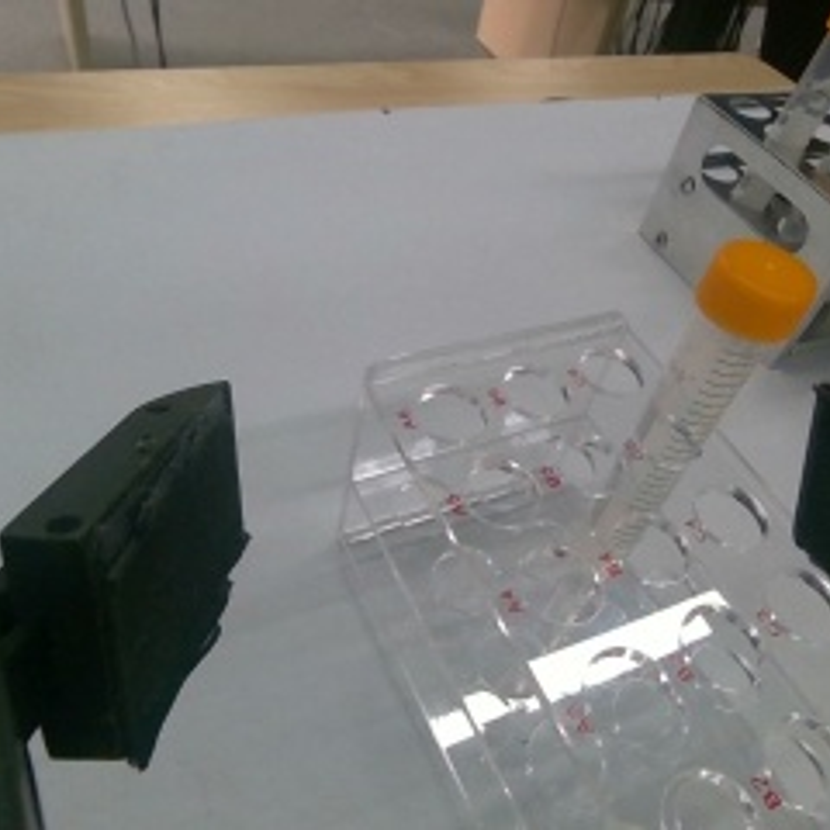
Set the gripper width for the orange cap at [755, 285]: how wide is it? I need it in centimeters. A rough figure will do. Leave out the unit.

2

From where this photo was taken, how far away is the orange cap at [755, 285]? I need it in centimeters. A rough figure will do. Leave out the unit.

14

